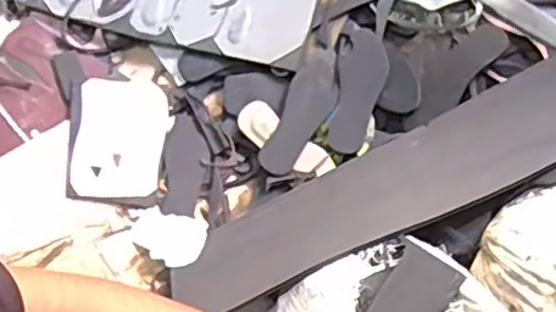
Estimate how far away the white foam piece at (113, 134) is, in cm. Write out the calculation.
Edge pixels: (119, 80), (119, 204)
Actual size ≈ 25.0 cm
Size in the image = 204 - 80 = 124 px
Focal length ≈ 690 px
Depth = focal length * actual size / size in the image = 690 * 25.0 / 124 = 139.1 cm
